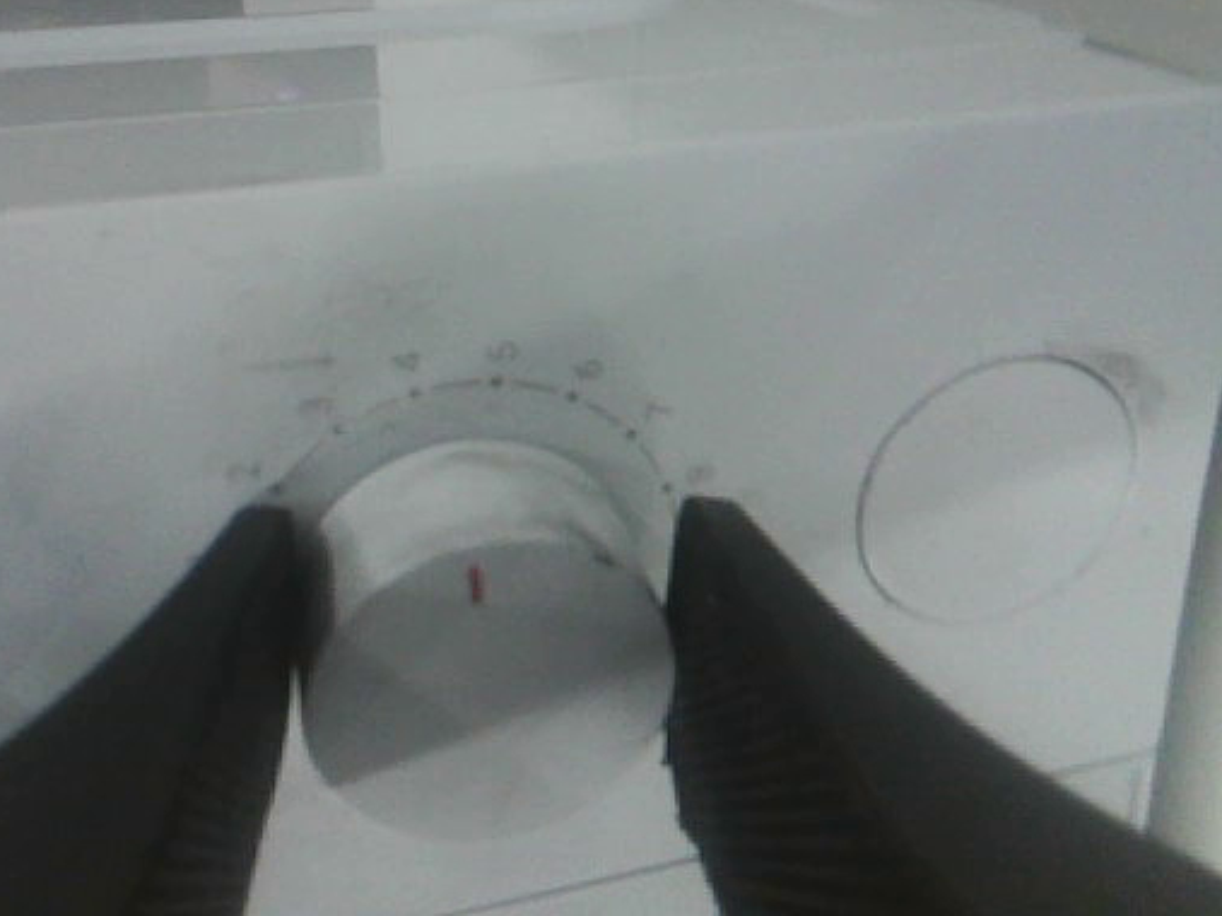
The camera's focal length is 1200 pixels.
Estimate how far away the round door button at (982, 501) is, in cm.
13.7
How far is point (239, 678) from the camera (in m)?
0.093
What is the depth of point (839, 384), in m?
0.130
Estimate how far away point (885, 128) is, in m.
0.121
